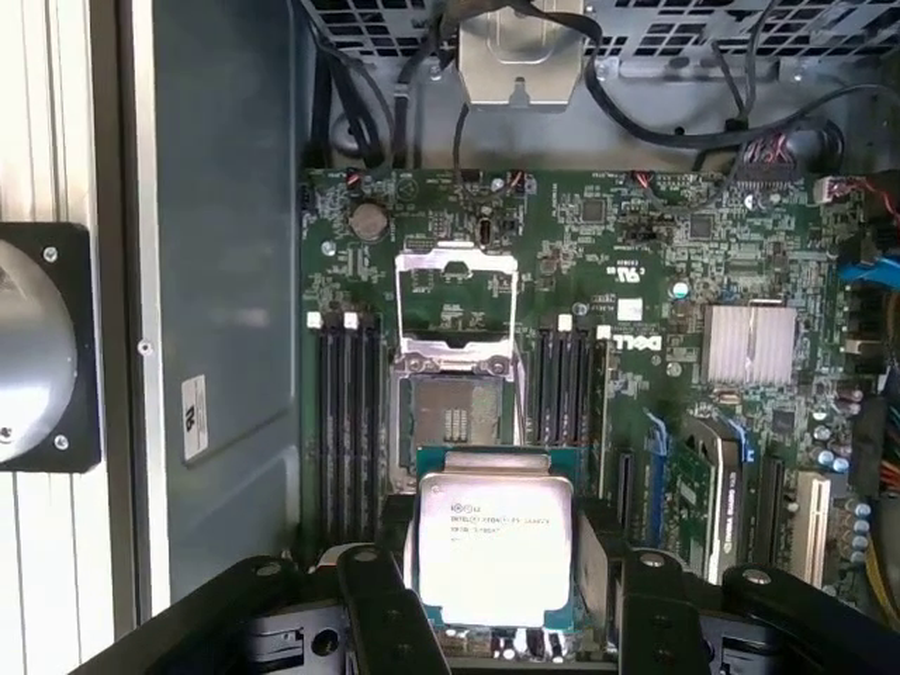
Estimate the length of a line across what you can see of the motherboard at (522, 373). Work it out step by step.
Actual size ≈ 31.3 cm
Opposite edges: (302, 360), (868, 394)
Size in the image = √((868 - 302)² + (394 - 360)²) = 567 px
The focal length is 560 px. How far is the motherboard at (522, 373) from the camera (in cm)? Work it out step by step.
Distance = focal length × actual size / size in the image = 560 × 31.3 / 567 = 30.9 cm
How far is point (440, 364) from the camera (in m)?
0.309
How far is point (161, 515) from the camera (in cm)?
17.7
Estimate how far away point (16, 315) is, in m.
0.313
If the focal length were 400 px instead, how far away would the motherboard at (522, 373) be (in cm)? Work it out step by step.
Distance = focal length × actual size / size in the image = 400 × 31.3 / 567 = 22.1 cm
